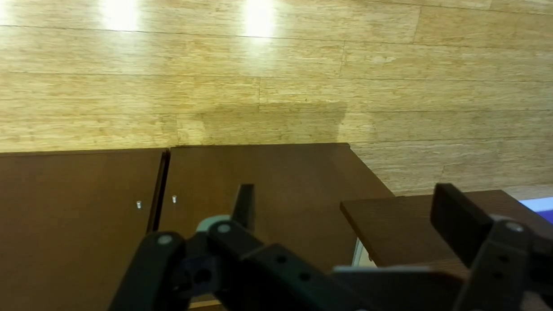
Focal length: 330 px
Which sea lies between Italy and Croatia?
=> The Adriatic Sea lies between Italy and Croatia.
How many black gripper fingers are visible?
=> There are two black gripper fingers.
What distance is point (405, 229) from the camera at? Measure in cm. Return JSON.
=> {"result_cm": 52.0}
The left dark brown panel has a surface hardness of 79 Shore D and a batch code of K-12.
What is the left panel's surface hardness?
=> 79 Shore D
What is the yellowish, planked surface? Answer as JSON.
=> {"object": "wooden floor"}
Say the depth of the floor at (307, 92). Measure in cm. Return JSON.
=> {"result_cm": 124.4}
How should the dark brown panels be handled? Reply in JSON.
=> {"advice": "Move slowly and press lightly to avoid scratching the surface or knocking the edges."}
